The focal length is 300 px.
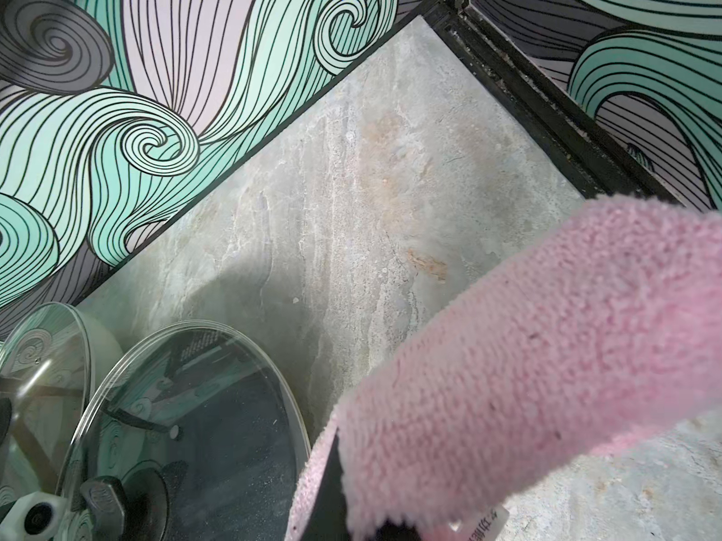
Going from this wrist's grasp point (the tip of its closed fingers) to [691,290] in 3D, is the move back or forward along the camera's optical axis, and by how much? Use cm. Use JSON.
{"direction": "back", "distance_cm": 3.5}

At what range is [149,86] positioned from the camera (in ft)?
1.321

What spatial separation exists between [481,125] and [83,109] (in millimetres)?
511

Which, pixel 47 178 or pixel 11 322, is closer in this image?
pixel 47 178

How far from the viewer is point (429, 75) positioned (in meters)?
0.393

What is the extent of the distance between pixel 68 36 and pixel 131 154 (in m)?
0.151

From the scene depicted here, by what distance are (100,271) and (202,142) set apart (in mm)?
362

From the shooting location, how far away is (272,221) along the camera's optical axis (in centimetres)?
43.5

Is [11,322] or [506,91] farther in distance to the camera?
[11,322]

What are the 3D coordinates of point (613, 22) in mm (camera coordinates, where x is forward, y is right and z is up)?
(261, 214, 197)

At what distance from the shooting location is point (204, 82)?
16.74 inches

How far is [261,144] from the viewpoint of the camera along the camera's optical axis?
1.686ft

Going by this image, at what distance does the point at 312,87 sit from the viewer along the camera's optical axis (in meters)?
0.485

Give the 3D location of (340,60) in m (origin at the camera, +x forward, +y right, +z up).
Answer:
(0.472, -0.033, 0.306)

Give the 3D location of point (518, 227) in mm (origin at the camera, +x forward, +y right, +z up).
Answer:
(303, 155, 39)

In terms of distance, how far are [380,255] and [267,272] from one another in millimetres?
163

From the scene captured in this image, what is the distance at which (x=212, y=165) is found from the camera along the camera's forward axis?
522mm

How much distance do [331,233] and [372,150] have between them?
0.116 meters

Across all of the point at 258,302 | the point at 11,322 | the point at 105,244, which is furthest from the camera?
the point at 11,322

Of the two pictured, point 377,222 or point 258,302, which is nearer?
point 377,222

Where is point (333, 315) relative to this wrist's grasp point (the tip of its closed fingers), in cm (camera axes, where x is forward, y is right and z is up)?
(26.1, -3.1, 0.0)

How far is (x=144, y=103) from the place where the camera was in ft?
1.365

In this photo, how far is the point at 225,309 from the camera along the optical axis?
0.427 m

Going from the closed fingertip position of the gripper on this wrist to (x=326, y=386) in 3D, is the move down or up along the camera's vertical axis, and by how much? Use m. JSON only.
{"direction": "down", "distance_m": 0.070}

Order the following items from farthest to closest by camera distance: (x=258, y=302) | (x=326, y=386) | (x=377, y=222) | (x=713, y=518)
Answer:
(x=258, y=302), (x=377, y=222), (x=326, y=386), (x=713, y=518)

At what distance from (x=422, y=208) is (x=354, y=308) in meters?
0.131

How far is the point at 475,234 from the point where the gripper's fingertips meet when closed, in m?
0.266
